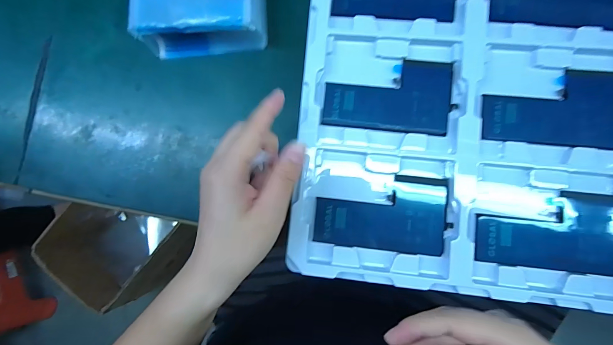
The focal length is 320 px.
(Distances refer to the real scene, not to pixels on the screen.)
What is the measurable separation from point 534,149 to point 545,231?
0.067 meters

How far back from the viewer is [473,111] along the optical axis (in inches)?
10.72

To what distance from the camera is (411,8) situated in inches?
11.12

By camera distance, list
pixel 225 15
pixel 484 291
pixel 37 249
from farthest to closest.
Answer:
pixel 37 249
pixel 225 15
pixel 484 291

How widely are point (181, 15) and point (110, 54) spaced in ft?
0.358

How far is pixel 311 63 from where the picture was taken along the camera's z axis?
0.917 feet

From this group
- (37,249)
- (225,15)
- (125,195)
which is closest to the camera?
(225,15)

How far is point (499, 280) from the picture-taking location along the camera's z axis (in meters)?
0.268

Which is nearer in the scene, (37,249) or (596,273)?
(596,273)

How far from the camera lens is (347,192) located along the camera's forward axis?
284 millimetres

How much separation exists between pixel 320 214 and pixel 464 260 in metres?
0.122

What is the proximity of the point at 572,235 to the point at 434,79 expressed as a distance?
0.168 metres

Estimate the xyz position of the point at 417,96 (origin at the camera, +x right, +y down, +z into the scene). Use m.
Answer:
(0.097, -0.067, 0.280)

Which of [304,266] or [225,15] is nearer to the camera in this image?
[304,266]

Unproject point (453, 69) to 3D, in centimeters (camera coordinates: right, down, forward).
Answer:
(12.7, -8.9, 27.8)

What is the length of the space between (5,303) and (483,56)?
132.2cm

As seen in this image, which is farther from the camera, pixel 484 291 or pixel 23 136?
pixel 23 136

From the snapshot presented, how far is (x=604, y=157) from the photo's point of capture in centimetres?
26.7

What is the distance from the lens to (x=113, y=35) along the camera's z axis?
13.58 inches

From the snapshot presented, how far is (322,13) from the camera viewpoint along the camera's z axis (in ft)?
0.916

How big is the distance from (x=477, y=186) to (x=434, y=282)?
0.087 m

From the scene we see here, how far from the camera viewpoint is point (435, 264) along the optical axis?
27.3 centimetres

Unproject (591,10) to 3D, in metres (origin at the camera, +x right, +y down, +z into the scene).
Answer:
(0.243, -0.139, 0.276)
